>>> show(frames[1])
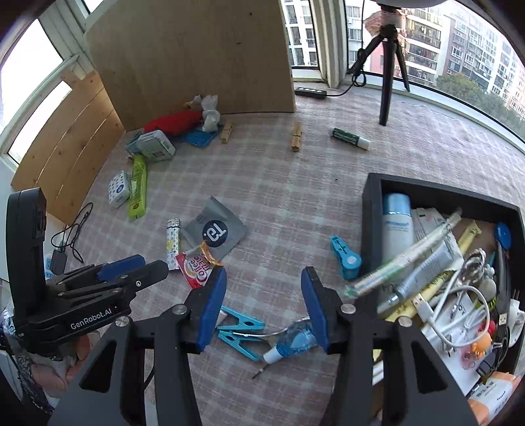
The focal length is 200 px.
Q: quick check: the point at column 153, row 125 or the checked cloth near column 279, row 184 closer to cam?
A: checked cloth near column 279, row 184
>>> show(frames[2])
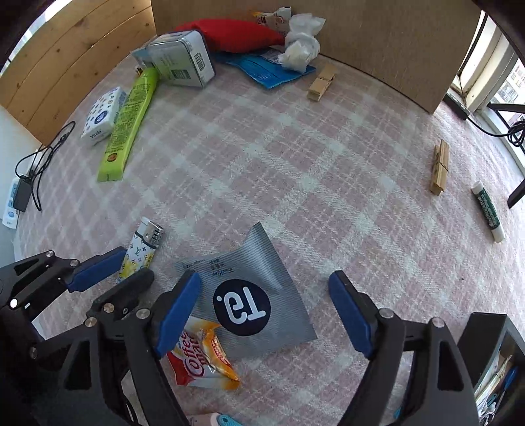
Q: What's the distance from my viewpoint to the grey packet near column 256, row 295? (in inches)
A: 4.5
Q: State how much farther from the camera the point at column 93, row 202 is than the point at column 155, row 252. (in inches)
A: 0.8
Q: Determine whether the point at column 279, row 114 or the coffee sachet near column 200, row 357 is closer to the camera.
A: coffee sachet near column 200, row 357
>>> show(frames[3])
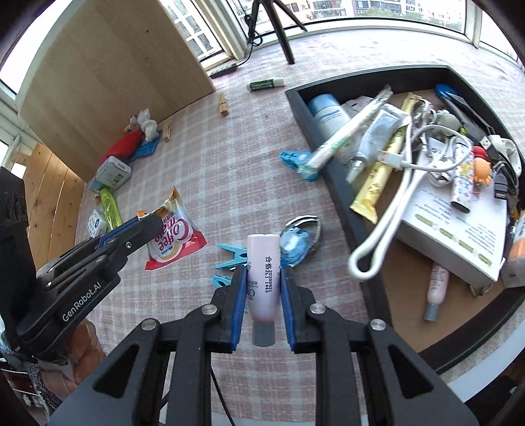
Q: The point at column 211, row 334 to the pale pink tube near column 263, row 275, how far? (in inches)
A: 1.9
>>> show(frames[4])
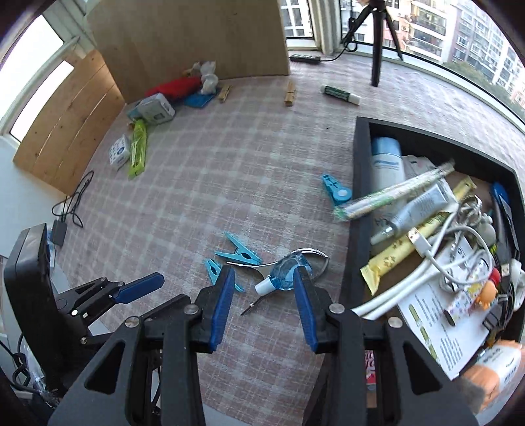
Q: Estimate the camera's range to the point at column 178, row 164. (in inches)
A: 11.8
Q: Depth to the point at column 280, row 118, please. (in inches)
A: 11.1
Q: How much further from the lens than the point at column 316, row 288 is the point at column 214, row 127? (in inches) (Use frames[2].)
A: 1.6
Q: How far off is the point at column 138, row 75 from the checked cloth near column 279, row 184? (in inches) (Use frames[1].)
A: 17.7
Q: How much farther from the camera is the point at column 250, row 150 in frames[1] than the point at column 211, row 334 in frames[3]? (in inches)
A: 10.0
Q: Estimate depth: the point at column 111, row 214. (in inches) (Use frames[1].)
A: 13.8
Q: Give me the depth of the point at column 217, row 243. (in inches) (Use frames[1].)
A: 10.2
